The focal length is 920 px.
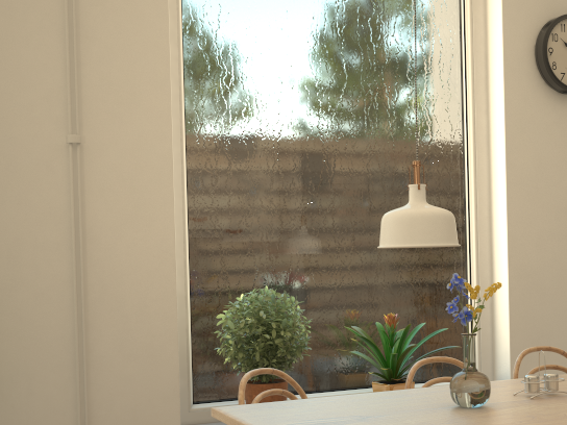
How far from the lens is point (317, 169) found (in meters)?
4.08

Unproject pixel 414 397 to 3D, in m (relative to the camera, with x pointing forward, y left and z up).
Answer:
(2.82, -0.41, -0.57)

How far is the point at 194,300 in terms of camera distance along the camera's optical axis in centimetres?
385

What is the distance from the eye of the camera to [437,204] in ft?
14.1

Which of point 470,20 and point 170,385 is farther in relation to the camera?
point 470,20

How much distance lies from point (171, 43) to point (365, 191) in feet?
3.46

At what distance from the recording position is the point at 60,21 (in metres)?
3.56

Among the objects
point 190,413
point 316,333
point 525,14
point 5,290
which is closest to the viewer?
point 5,290

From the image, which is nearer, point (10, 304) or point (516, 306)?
point (10, 304)

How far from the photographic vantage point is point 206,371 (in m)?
3.85

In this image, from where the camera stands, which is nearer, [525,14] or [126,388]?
[126,388]

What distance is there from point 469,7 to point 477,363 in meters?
1.68

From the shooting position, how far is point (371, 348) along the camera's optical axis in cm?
386

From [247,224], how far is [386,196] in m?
0.67

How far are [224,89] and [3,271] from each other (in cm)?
118

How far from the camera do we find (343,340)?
13.4 ft

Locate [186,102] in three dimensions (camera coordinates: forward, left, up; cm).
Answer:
(389, 40, 45)

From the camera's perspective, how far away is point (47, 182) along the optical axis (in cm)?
351

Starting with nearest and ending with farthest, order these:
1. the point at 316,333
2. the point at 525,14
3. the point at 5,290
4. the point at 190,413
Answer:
the point at 5,290
the point at 190,413
the point at 316,333
the point at 525,14

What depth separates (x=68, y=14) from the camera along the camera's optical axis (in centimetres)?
355

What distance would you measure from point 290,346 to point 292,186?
0.76m

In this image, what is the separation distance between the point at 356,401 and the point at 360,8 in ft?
6.75

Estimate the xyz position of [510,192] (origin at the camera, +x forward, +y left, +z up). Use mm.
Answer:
(4223, -1048, 95)
